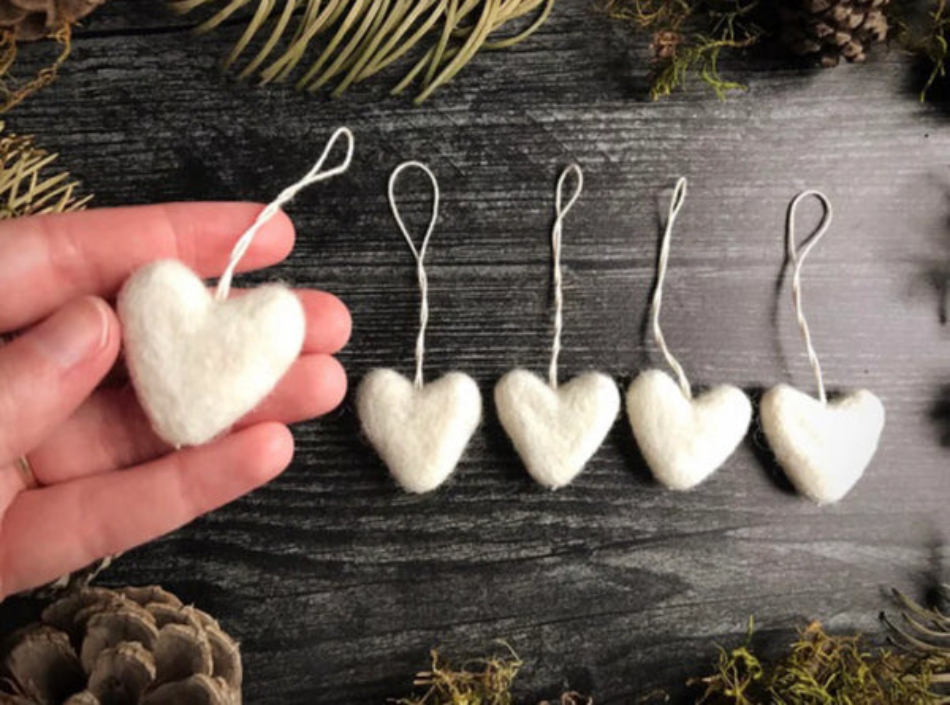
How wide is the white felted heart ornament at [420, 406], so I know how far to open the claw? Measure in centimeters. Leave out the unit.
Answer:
3.3
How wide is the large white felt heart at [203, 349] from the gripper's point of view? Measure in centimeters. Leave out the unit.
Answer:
4.0
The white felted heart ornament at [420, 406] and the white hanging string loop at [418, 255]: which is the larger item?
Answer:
white felted heart ornament
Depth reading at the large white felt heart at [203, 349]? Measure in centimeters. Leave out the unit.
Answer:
36.4
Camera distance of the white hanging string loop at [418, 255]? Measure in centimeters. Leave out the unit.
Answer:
40.5
